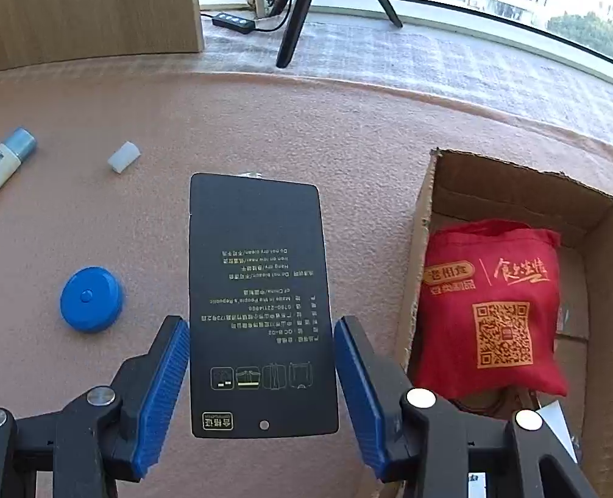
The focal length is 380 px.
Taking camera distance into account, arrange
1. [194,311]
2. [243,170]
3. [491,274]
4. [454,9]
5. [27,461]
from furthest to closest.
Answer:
1. [454,9]
2. [243,170]
3. [491,274]
4. [194,311]
5. [27,461]

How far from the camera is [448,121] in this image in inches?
13.27

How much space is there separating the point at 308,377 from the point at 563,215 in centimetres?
24.4

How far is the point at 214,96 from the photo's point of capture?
35.9cm

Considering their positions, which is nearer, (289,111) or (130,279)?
(130,279)

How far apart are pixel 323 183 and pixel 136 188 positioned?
0.161 metres

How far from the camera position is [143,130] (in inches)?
13.23

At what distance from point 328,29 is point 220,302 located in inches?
17.31

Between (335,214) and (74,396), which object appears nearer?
(74,396)

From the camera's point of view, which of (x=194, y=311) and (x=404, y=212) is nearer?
(x=194, y=311)

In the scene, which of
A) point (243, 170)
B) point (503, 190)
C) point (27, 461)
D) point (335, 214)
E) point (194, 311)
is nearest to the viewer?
point (27, 461)

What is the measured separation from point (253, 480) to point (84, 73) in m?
0.510

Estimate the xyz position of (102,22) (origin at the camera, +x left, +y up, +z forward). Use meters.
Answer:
(0.266, 0.304, 0.382)

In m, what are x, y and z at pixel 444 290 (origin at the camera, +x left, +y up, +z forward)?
(-0.080, -0.024, 0.207)

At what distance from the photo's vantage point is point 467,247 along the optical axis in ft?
0.719

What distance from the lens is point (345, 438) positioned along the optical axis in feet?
0.674

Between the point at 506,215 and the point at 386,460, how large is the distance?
246 millimetres

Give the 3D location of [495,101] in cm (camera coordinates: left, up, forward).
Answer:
(-21.7, 15.9, 36.1)

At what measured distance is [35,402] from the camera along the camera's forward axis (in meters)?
0.204

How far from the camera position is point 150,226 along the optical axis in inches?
11.00

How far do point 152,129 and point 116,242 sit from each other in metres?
0.131

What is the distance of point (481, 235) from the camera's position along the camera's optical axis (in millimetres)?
228

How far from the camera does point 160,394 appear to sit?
81mm
